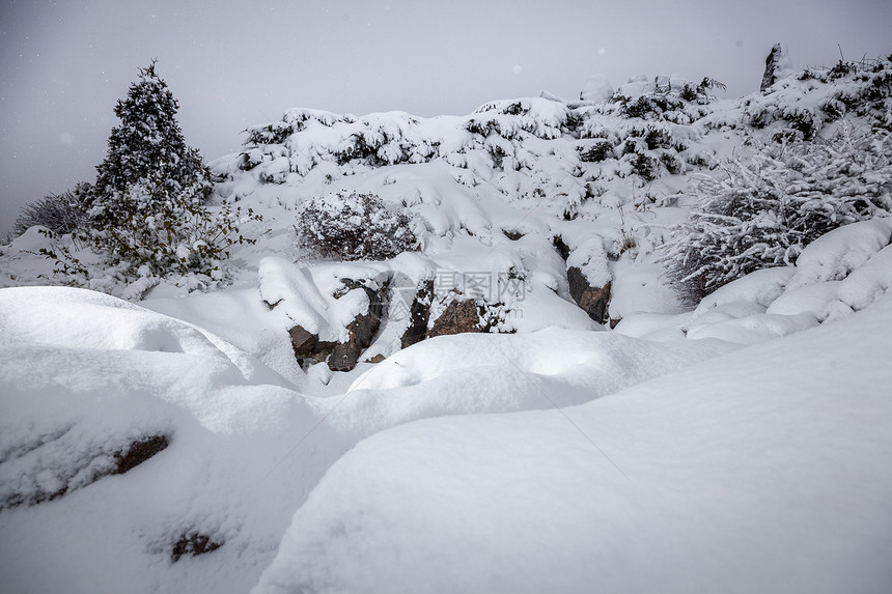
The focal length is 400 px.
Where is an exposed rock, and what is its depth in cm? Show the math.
Location: (359, 330)
Edge pixels: (340, 370), (384, 283)
Apparent size = √((384 - 340)² + (370 - 283)²) = 97 px
Actual size ≈ 83.1 cm
Depth = focal length · actual size / apparent size = 400 · 83.1 / 97 = 342.7 cm
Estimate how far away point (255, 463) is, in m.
1.17
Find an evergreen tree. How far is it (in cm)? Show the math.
Location: (151, 198)
Edge pixels: (141, 69), (160, 277)
Apparent size = √((160 - 141)² + (277 - 69)²) = 209 px
Actual size ≈ 231.6 cm
Depth = focal length · actual size / apparent size = 400 · 231.6 / 209 = 443.3 cm
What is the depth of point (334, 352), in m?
3.30
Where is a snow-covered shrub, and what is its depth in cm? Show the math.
Location: (163, 230)
Edge pixels: (90, 224), (252, 241)
Apparent size = √((252 - 90)² + (241 - 224)²) = 163 px
Actual size ≈ 152.4 cm
Depth = focal length · actual size / apparent size = 400 · 152.4 / 163 = 374.0 cm
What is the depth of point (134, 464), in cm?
113.8
